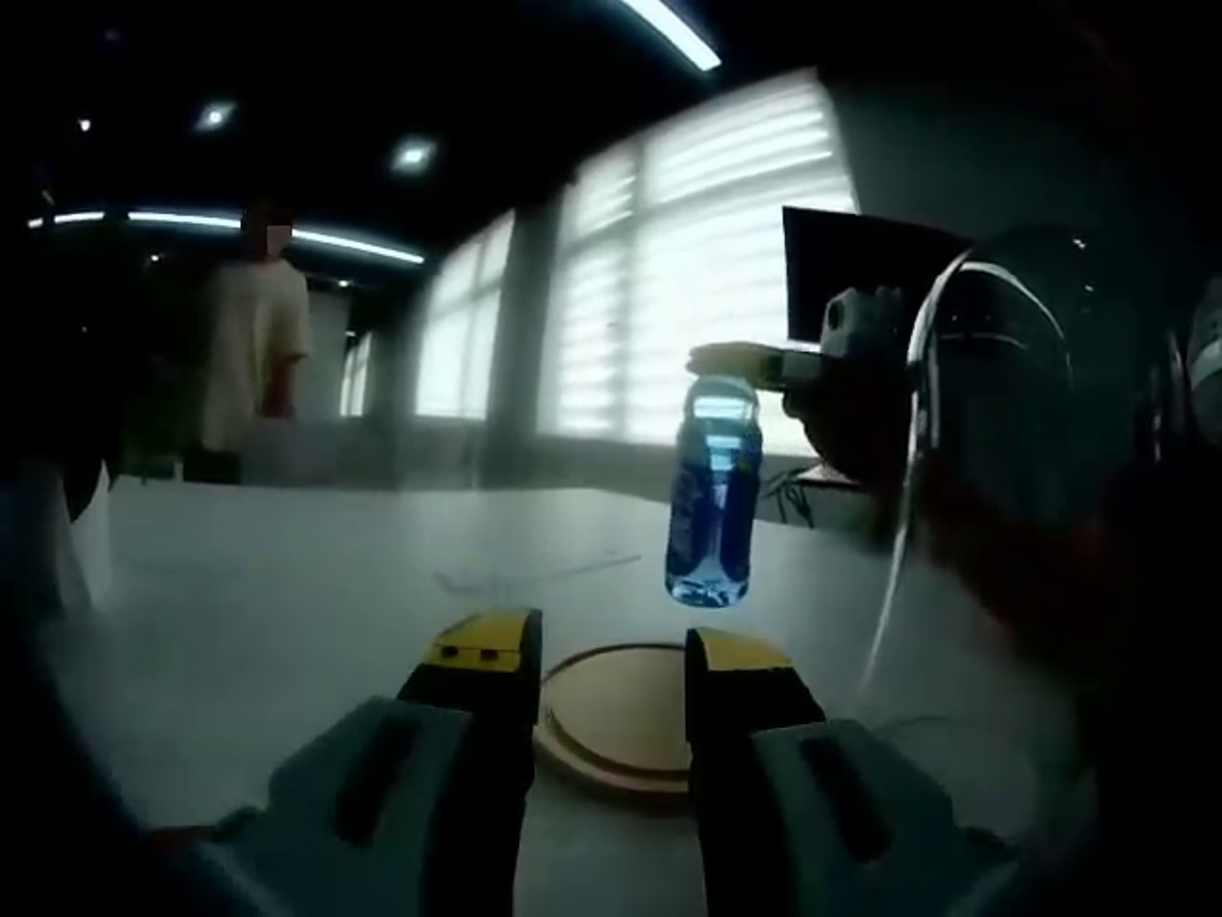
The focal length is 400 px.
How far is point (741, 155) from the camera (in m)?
1.509
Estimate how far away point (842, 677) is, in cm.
24.4
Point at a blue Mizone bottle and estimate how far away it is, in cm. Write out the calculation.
Location: (715, 491)
Edges: (675, 487), (756, 496)
Size in the image = √((756 − 675)² + (496 − 487)²) = 81 px
Physical size ≈ 6.3 cm
Distance = focal length × physical size ÷ size in the image = 400 × 6.3 ÷ 81 = 31.1 cm
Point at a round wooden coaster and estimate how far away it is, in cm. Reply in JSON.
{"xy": [608, 730], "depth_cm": 18.5}
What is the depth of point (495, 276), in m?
3.061
